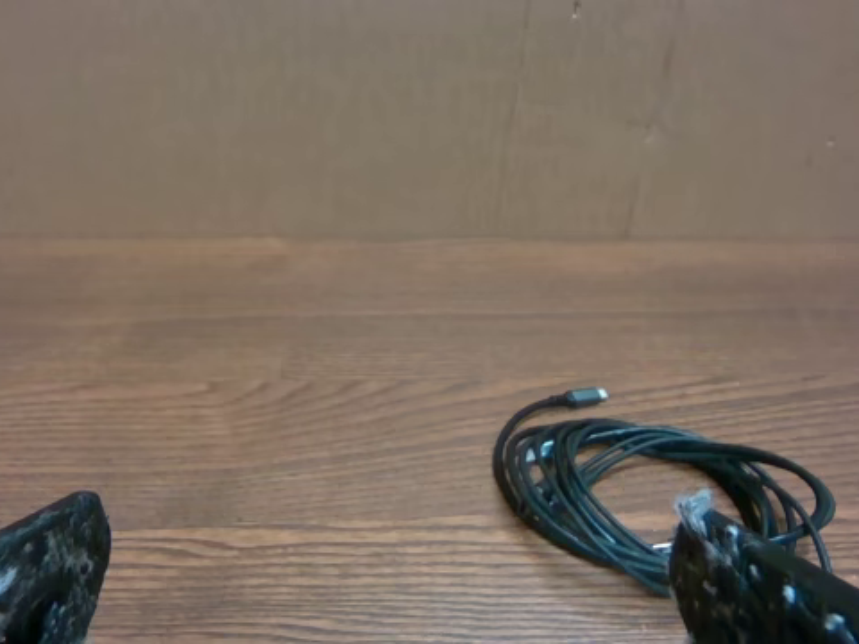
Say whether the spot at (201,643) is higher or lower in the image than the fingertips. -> The spot at (201,643) is lower in the image.
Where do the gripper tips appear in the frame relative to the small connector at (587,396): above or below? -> The gripper tips appear below the small connector at (587,396) in the frame.
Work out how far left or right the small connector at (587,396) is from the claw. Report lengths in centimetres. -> Best guess: 12.5 cm right.
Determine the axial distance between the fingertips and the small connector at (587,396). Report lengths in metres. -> 0.249 m more.
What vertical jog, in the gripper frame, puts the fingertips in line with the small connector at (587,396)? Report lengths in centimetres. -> It's 13.7 cm down in the gripper's frame.
